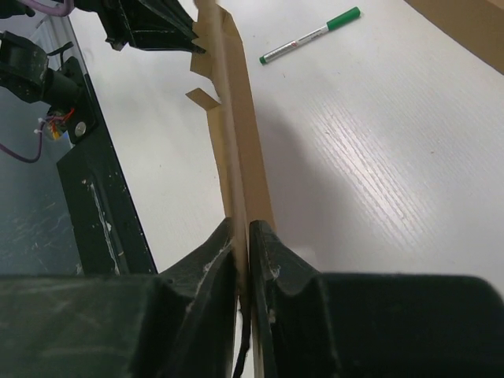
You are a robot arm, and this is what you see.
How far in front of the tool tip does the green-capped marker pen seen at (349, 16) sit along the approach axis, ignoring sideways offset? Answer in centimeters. 33.7 centimeters
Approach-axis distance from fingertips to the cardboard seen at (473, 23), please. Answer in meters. 0.240 meters
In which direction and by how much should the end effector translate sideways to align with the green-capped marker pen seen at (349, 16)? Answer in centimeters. Right by 12.8 centimeters
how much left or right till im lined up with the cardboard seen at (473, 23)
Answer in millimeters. Right by 225 millimeters
